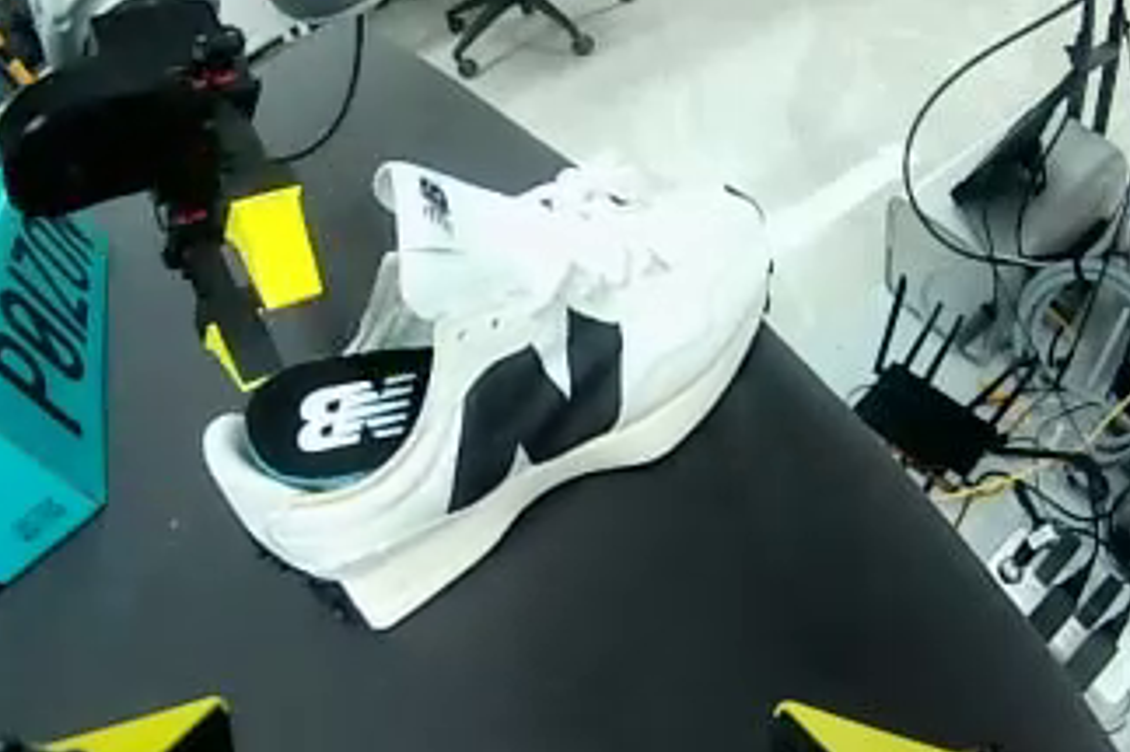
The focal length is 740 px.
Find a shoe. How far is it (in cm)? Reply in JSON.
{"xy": [585, 309], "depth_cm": 31.4}
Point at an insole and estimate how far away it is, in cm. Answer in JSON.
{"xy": [327, 421], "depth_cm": 30.3}
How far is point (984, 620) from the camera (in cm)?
24.9
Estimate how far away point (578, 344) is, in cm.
31.3
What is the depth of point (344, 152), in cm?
61.7
